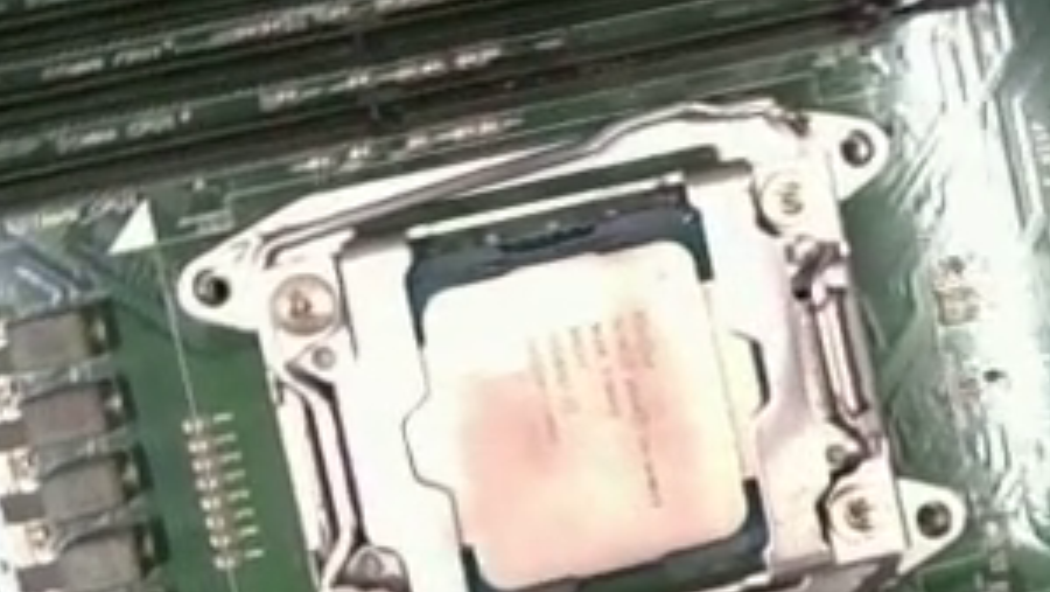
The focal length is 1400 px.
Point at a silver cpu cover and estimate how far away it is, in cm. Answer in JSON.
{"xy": [575, 397], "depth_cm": 19.2}
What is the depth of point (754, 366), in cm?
19.7
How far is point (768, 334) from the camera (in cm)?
19.7
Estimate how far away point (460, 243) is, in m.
0.193
